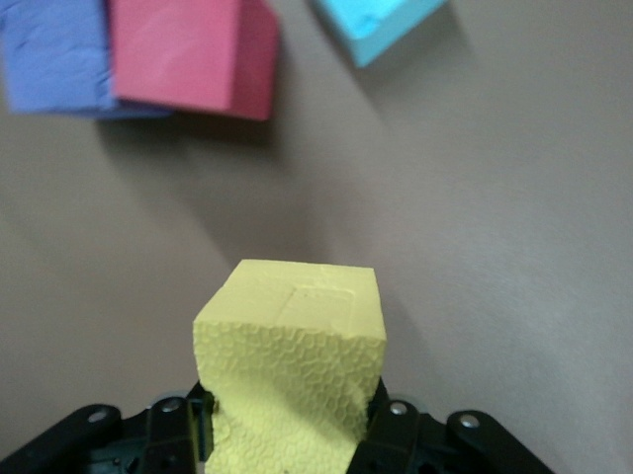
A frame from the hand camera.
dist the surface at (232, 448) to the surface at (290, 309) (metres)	0.052
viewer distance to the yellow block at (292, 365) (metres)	0.117
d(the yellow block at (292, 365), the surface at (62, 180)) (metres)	0.239
